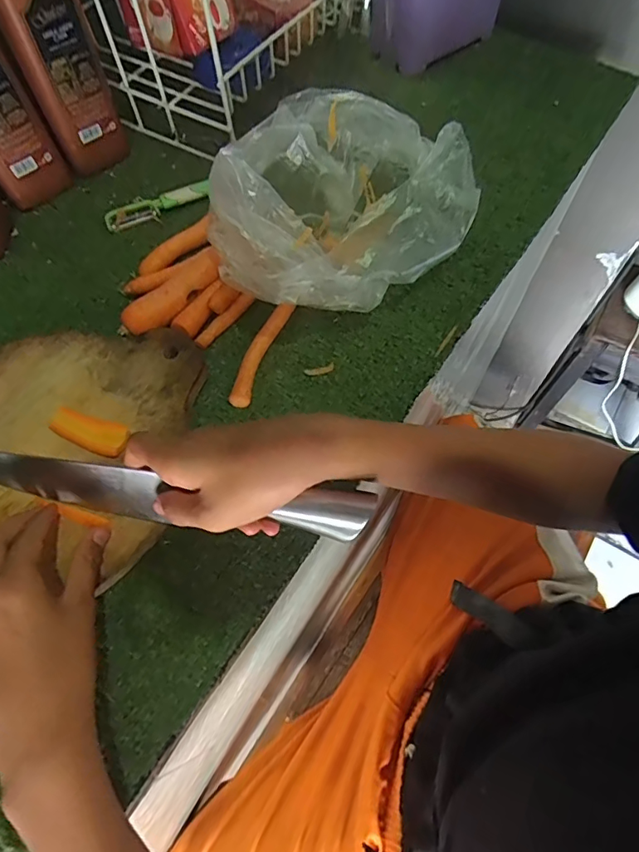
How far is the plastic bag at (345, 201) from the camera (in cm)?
42.9
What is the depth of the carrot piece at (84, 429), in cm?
38.5
